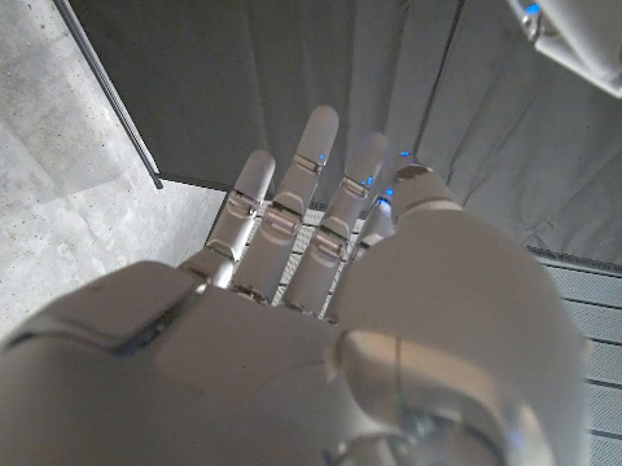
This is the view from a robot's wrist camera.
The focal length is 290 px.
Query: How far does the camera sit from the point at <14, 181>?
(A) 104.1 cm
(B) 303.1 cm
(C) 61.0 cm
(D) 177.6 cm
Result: (C)
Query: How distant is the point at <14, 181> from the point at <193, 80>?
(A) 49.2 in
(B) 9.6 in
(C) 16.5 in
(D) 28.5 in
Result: (C)
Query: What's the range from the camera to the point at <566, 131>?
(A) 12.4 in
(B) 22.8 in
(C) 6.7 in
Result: (B)
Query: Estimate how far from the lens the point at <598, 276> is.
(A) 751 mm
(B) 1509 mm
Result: (B)
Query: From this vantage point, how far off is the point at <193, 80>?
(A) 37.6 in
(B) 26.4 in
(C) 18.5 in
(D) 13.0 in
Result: (B)
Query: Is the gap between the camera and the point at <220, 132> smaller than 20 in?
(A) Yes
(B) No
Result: (B)
